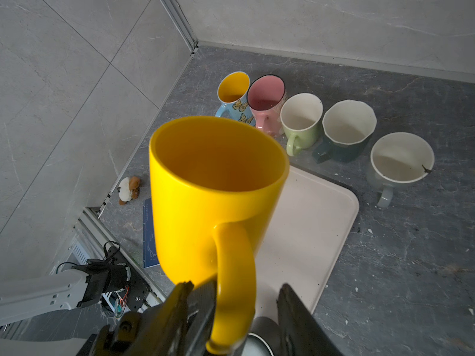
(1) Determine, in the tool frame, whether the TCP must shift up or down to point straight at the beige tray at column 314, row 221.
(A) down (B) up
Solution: (A) down
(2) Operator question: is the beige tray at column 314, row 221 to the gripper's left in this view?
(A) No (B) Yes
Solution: (A) No
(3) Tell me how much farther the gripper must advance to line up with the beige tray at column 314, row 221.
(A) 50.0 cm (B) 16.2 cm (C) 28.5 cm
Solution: (C) 28.5 cm
